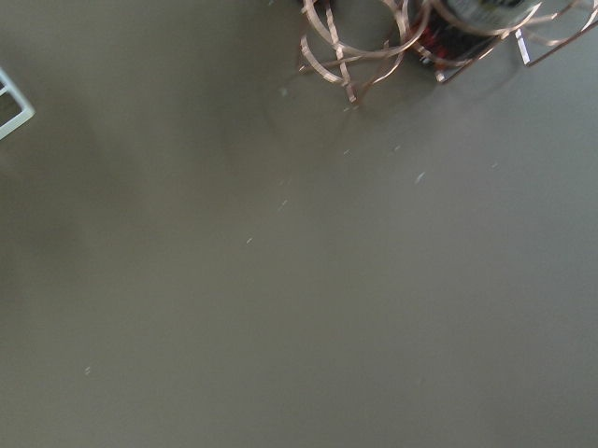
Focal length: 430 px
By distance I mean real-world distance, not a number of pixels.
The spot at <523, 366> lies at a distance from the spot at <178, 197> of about 34.6 cm.
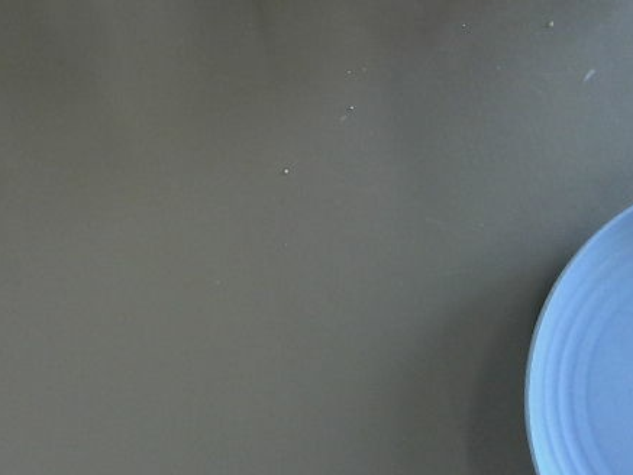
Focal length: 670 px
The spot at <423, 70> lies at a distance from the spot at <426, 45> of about 1.4 cm.
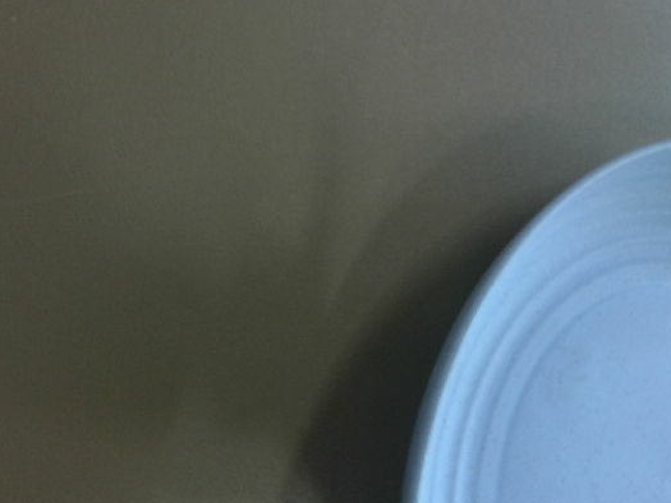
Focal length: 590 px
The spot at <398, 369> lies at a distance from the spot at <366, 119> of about 7.4 cm.
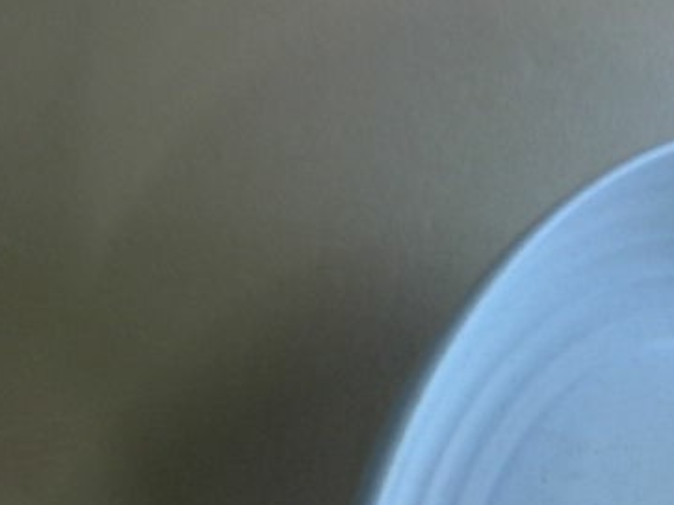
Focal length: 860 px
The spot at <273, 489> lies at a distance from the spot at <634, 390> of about 8.8 cm.
